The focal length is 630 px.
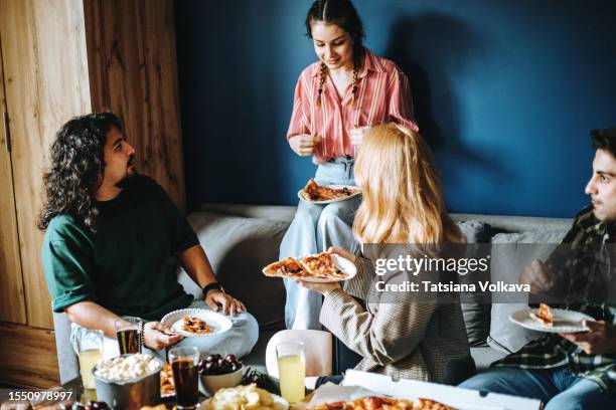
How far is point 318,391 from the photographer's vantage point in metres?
1.49

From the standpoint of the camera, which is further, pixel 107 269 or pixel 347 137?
pixel 347 137

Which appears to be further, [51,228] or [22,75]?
[22,75]

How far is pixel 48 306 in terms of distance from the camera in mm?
2963

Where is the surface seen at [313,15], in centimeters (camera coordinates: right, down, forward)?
(2, -80, 266)

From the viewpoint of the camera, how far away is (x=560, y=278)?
1888mm

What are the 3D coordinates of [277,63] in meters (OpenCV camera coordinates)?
(-0.15, -0.71, 3.16)

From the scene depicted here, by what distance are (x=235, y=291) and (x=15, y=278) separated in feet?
3.62

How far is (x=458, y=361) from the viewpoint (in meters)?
1.72

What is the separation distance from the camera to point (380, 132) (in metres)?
1.81

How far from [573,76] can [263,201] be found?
160 centimetres

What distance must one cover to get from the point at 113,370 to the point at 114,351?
82cm

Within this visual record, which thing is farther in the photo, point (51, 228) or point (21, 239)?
point (21, 239)

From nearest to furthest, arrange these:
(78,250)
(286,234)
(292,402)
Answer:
(292,402) → (78,250) → (286,234)

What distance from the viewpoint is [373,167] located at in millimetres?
1786

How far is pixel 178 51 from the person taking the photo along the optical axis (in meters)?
3.37

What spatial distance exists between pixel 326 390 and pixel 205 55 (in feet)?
7.47

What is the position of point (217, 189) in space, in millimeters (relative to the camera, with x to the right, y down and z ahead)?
(-489, -85, 3420)

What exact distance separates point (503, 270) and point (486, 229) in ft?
0.66

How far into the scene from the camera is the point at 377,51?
2.93 m

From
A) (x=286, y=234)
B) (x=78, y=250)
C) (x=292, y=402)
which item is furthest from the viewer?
(x=286, y=234)

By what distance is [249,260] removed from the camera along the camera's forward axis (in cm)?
281

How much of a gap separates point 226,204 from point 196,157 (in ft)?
1.14
